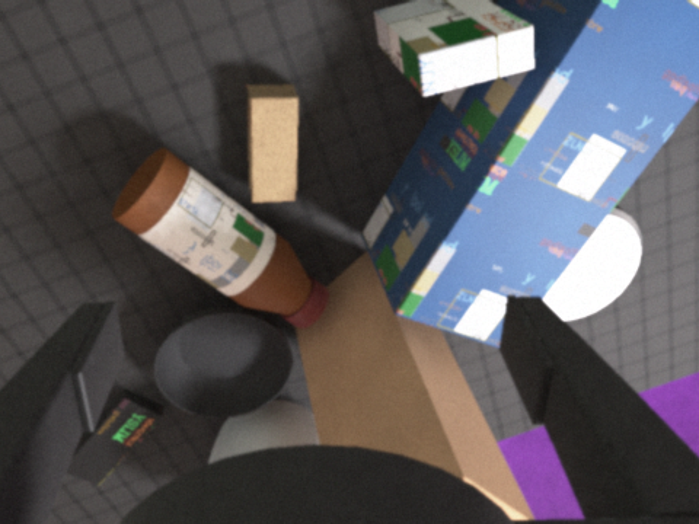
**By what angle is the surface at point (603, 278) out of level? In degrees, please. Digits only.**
0

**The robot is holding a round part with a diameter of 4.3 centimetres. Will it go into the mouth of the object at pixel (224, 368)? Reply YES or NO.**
YES

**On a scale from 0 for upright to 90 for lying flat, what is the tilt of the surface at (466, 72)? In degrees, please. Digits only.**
90

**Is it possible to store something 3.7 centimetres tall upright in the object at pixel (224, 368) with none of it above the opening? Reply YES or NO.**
NO

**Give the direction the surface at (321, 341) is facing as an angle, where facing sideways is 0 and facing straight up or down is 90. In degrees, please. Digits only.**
0

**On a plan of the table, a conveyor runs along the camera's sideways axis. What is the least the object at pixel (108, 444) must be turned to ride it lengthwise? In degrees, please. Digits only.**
47

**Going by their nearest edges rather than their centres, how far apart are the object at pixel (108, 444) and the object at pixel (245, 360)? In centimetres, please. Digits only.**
3.0

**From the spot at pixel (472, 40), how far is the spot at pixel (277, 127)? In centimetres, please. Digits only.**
11.0

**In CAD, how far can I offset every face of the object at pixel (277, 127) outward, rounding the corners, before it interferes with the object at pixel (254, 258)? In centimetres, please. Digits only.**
0.6

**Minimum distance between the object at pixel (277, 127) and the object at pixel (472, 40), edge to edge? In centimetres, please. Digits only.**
4.9

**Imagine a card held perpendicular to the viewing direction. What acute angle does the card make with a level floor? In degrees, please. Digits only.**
35

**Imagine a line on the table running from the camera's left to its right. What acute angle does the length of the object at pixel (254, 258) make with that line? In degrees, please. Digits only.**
47

